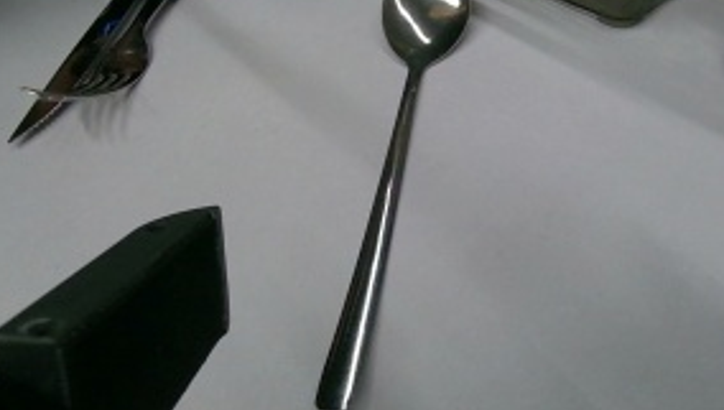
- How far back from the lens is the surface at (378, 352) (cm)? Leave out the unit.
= 14.2
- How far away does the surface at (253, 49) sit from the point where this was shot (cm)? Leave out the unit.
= 24.4
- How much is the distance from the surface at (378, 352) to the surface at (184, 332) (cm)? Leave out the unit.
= 7.1
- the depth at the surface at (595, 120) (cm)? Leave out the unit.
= 17.6
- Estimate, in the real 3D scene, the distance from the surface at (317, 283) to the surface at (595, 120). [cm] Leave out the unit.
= 10.4
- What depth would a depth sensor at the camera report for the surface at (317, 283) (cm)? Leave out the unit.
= 15.9
